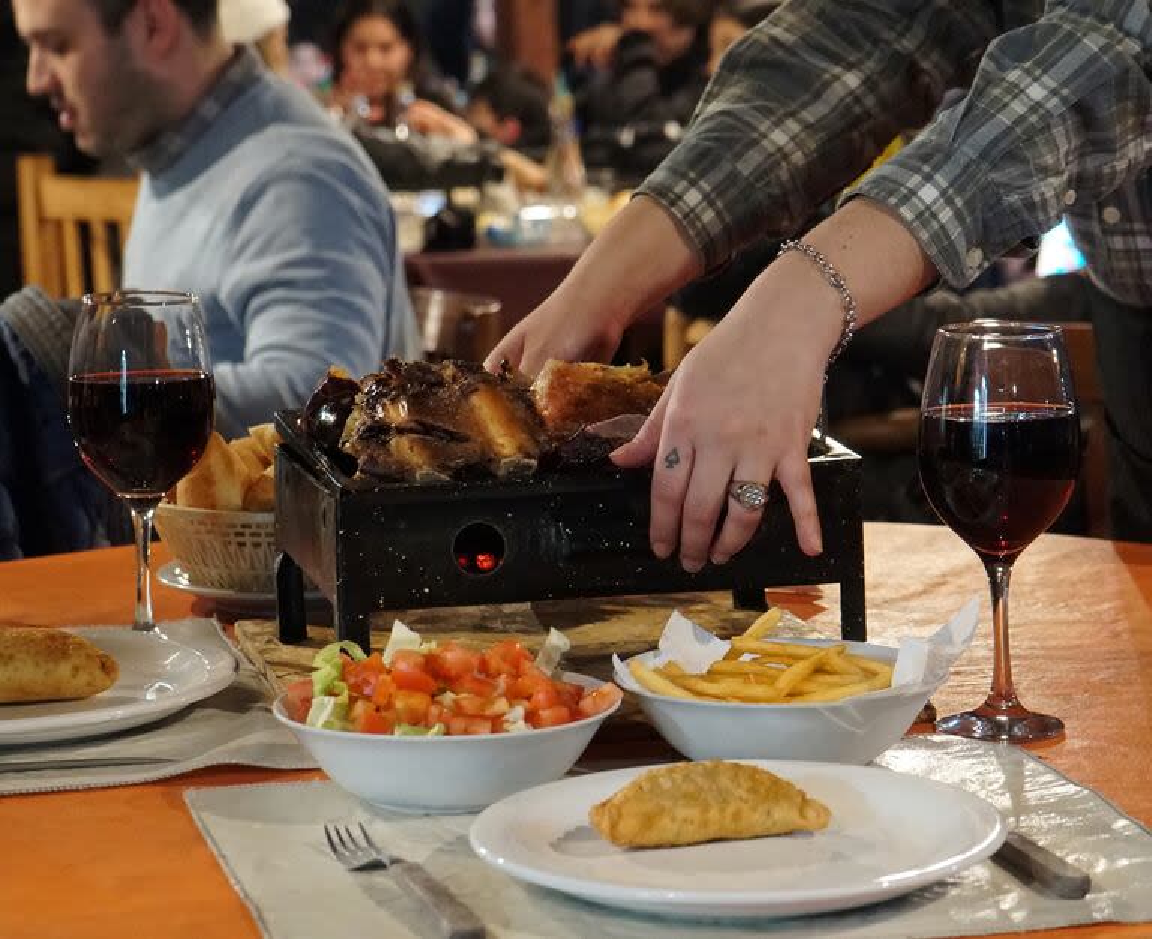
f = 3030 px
Can you tell how much farther the camera is from the roasted meat at (476,419) than from the white plate at (758,869)? Round it.

Relative to the white plate at (758,869), the roasted meat at (476,419) is further back by 36 centimetres.

Need depth of the bowl of french fries at (779,698) from the camera. Round it.

The image puts the bowl of french fries at (779,698) at a depth of 152 centimetres.

Please tell me the depth of the white bowl at (446,762) as seen from the camera. Round it.

The white bowl at (446,762) is at a depth of 148 centimetres.

Compute the depth of point (92,747) in camera coordinates. Round it.

Point (92,747) appears at a camera distance of 163 centimetres.

In this picture, how far from the camera is the white napkin at (906,660)? Round it.

From the lens, the white napkin at (906,660) is about 154 centimetres away.

The wine glass at (998,473) is how far from the camera? Round it.

The wine glass at (998,473) is at a depth of 162 centimetres.

